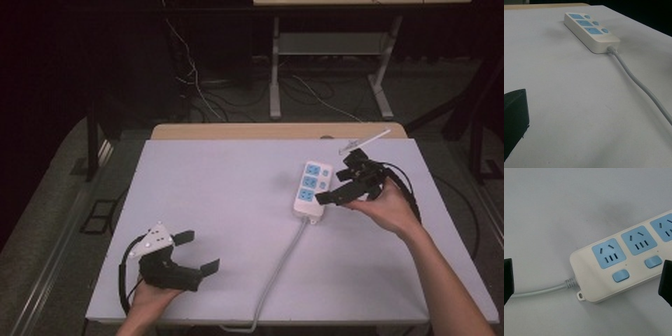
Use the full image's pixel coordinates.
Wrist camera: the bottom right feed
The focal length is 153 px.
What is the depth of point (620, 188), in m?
0.269
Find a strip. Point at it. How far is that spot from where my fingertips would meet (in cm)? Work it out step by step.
Where the fingertips would meet: pixel (582, 260), depth ~ 11.2 cm
Strip: pixel (642, 253), depth ~ 18.6 cm
Forward = object depth - fingertip depth = 18.6 - 11.2 = 7.4 cm
Right of the fingertips ~ 8.0 cm
Down from the fingertips ~ -0.4 cm
Total distance = sqrt(forward**2 + right**2 + down**2) = sqrt(7.4**2 + 8.0**2 + (-0.4)**2) = 10.9 cm
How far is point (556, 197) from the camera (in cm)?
29.2
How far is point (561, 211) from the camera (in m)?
0.274
